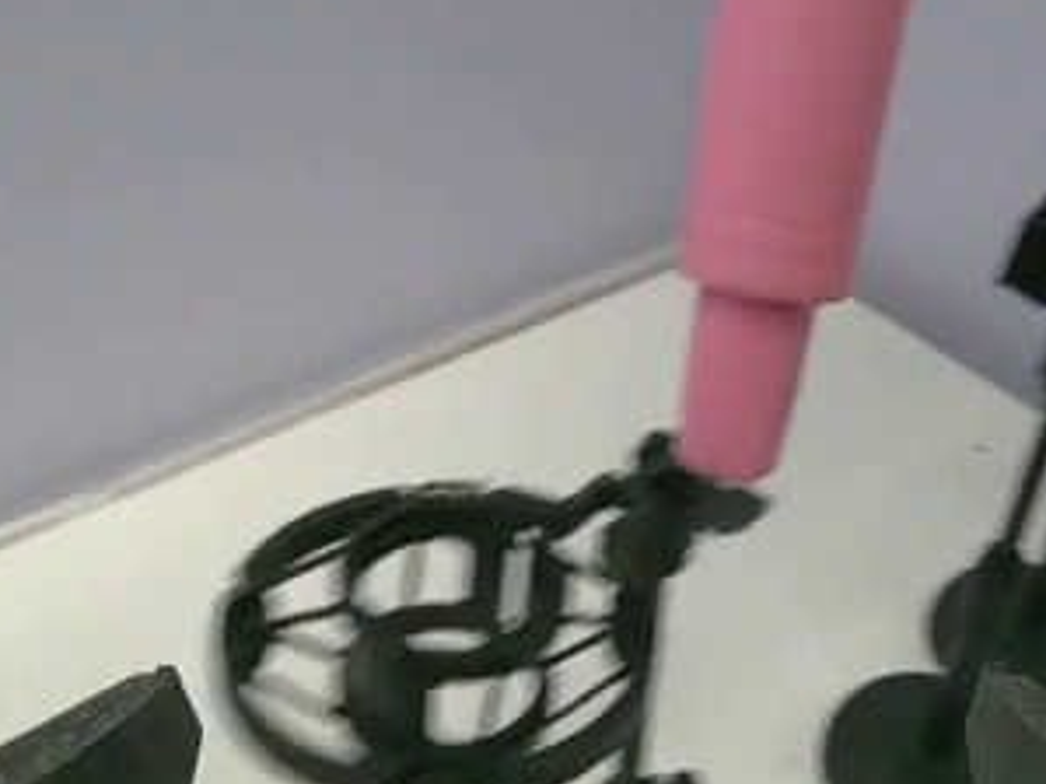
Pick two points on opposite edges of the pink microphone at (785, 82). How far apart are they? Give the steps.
Actual size ≈ 3.0 cm
Endpoints: (707, 72), (891, 97)
Size in the image = √((891 - 707)² + (97 - 72)²) = 186 px
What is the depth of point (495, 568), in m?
0.308
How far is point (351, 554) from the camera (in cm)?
30.6
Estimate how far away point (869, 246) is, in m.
1.010
